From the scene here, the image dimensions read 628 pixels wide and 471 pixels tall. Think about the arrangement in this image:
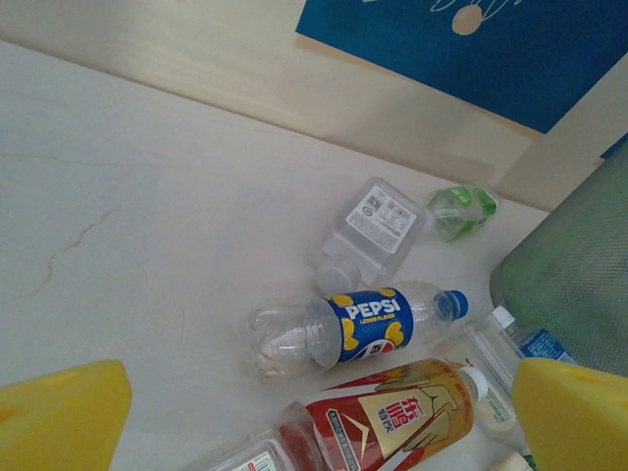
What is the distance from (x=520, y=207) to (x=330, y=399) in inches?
23.05

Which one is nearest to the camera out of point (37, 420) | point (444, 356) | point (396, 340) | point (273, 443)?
point (37, 420)

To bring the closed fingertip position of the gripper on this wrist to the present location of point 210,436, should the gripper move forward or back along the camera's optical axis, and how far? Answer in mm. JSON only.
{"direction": "forward", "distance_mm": 172}

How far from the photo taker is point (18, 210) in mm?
314

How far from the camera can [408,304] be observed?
1.106ft

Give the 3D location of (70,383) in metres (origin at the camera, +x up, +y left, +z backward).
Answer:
(-0.030, 0.050, -0.078)

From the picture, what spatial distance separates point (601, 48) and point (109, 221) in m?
0.621

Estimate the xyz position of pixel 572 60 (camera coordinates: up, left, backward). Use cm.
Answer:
(23.2, -34.2, -50.7)

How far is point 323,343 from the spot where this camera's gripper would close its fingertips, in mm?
200

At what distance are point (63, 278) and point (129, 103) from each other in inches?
9.64

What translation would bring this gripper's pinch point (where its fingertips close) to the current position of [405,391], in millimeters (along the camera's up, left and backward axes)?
(-76, -63, -180)

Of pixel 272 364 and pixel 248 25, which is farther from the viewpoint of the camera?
pixel 248 25

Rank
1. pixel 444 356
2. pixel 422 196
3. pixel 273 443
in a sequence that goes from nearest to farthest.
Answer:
pixel 273 443 < pixel 444 356 < pixel 422 196

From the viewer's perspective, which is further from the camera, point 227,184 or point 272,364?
point 227,184

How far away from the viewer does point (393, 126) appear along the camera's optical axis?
565 millimetres

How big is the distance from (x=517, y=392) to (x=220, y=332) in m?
0.261

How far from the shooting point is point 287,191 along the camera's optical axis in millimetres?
461

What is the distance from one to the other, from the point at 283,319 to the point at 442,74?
405mm

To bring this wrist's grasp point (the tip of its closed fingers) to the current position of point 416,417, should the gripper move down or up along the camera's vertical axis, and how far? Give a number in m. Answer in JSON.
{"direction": "down", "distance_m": 0.090}

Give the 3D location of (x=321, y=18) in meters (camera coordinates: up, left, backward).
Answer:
(0.253, -0.008, -0.447)

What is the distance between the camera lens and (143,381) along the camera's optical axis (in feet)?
0.890

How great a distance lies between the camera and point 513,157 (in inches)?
24.66

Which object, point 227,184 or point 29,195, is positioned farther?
point 227,184

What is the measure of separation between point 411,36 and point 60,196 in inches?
16.66

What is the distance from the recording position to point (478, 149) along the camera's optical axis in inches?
23.98

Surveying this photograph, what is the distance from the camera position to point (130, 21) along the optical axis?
0.435 metres

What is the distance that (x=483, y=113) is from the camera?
56.0 centimetres
